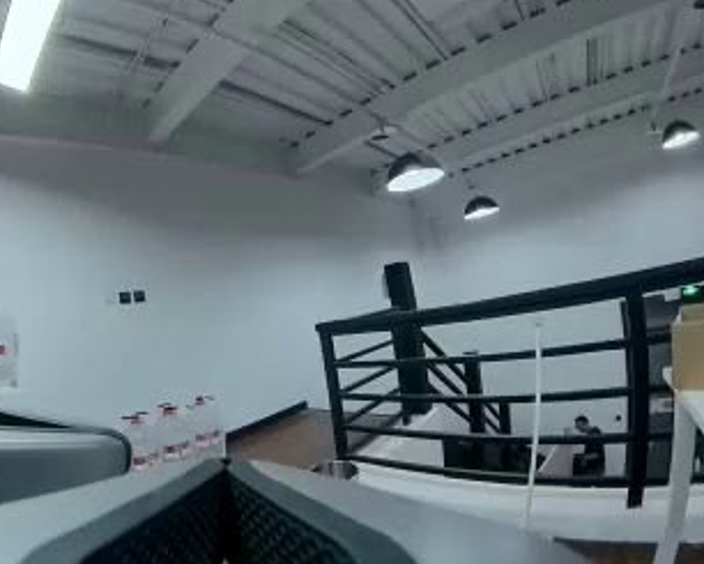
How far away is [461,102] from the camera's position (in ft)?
12.71

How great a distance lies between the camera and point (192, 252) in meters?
2.69

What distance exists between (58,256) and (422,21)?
3189 millimetres

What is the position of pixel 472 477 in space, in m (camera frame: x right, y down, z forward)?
(0.591, 0.868, 1.518)

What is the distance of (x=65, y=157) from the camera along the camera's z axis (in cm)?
184.4

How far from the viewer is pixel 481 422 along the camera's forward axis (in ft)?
13.02

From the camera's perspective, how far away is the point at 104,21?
1.43 meters

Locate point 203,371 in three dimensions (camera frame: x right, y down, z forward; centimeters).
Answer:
(-118.4, 75.2, 261.0)

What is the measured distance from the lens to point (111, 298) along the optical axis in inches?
81.30

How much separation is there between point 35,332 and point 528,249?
6667mm

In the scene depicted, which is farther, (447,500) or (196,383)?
(196,383)

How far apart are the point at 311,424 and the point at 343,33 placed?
129.77 inches

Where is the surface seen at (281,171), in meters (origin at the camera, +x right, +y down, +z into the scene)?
(-0.744, -1.254, 3.783)

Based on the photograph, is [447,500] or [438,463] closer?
[447,500]

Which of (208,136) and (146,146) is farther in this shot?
(208,136)

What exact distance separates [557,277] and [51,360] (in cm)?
672.1

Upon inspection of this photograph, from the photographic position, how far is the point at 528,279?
5.99 m

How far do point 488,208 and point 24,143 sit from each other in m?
5.37

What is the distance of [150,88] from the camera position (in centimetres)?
218.2

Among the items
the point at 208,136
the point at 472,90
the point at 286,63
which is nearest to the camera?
the point at 286,63

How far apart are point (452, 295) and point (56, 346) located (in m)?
6.20

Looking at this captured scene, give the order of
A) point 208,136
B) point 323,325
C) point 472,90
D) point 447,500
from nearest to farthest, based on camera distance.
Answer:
1. point 447,500
2. point 323,325
3. point 208,136
4. point 472,90

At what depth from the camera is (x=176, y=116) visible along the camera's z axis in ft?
7.37
